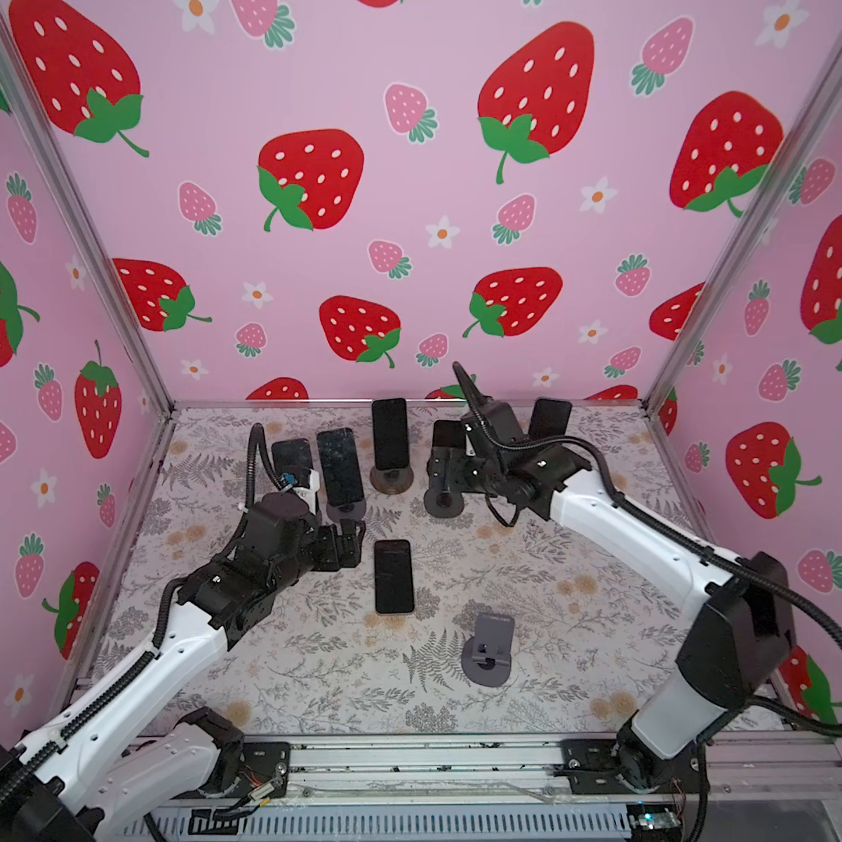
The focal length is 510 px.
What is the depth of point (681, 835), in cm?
70.6
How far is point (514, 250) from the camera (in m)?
0.979
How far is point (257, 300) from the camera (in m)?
1.061
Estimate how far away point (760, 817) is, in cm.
71.4
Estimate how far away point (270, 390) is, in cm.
126.0
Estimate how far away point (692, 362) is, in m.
1.135
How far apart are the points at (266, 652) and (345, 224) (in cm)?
77.2
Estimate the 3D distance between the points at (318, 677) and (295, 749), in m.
0.106
